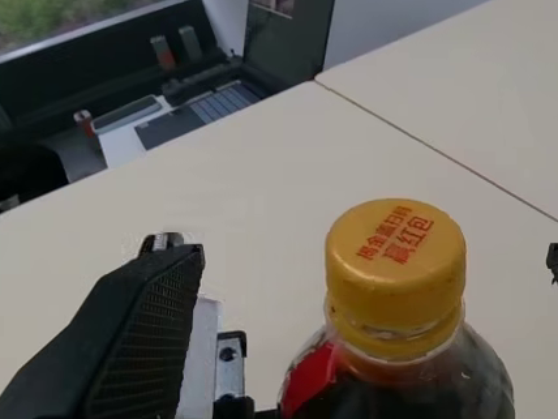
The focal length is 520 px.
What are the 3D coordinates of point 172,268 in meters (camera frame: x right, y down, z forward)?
(-0.018, 0.010, 0.088)

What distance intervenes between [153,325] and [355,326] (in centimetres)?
3.7

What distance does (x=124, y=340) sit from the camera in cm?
6.8

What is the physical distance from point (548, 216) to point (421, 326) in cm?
31.3

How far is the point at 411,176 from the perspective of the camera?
17.38 inches

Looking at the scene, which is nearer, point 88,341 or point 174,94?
point 88,341

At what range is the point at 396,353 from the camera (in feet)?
0.310

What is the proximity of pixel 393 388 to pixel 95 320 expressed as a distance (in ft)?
0.208

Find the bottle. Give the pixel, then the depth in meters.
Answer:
[395, 400], 0.106 meters

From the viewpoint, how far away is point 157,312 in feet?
0.260

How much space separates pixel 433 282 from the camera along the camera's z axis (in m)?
0.084

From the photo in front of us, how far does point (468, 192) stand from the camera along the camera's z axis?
15.70 inches

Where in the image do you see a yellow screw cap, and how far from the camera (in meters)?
(395, 257), 0.087 meters

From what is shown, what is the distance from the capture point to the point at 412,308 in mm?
86

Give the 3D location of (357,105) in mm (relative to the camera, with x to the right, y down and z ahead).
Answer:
(93, -122, 594)

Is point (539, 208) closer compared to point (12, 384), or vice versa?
point (12, 384)

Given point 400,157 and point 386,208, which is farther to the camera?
point 400,157

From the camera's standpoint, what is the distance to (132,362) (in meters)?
0.070
